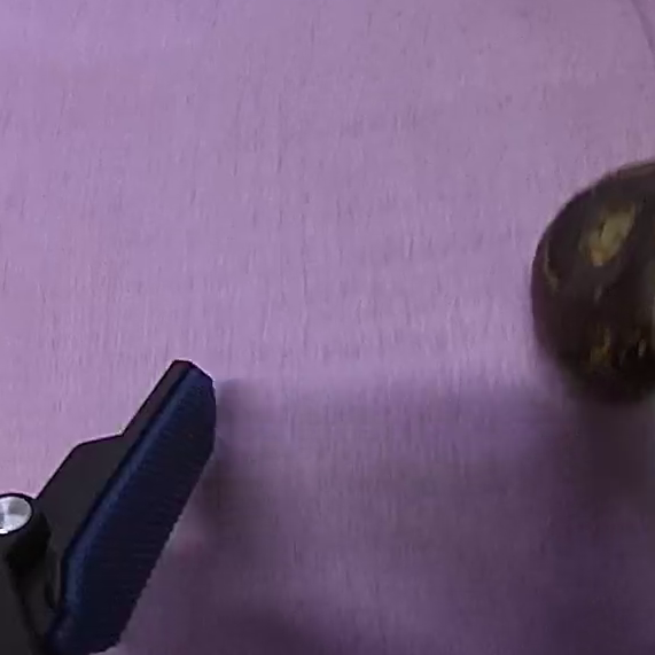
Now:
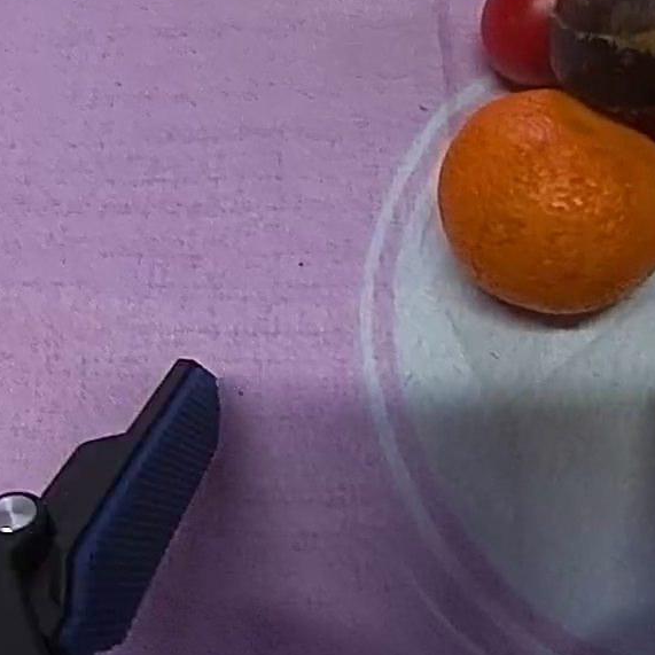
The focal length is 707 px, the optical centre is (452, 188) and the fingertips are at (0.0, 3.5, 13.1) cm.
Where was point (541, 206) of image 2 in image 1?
out of view
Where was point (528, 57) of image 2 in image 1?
out of view
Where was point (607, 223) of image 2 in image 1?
out of view
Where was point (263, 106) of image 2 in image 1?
[490, 206]
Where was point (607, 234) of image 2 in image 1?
out of view
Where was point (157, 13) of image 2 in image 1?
[335, 105]
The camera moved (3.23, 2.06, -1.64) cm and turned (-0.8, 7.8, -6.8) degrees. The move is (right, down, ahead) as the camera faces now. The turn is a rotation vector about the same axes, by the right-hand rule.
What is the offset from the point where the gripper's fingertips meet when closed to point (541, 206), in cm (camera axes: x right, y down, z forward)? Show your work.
Same point in image 1: out of view, so can't triangulate
Estimated depth ≈ 11.4 cm
Right of the camera = (x − centre x) × depth ÷ focal length = (541 − 452) × 11.4 ÷ 707 = 1.4 cm
Down from the camera = (y − centre y) × depth ÷ focal length = (206 − 188) × 11.4 ÷ 707 = 0.3 cm
Offset = (right, down, depth) − fingertips = (1.4, 0.3, 11.4) − (0.0, 3.5, 13.1) = (1.4, -3.2, -1.7) cm
Between the fingers? no
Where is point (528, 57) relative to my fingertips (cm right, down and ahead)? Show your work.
Same point in image 1: out of view, so can't triangulate
Estimated depth ≈ 15.4 cm
Right of the camera = (x − centre x) × depth ÷ focal length = (528 − 452) × 15.4 ÷ 707 = 1.7 cm
Down from the camera = (y − centre y) × depth ÷ focal length = (57 − 188) × 15.4 ÷ 707 = -2.9 cm
Offset = (right, down, depth) − fingertips = (1.7, -2.9, 15.4) − (0.0, 3.5, 13.1) = (1.7, -6.4, 2.3) cm
Between the fingers? no
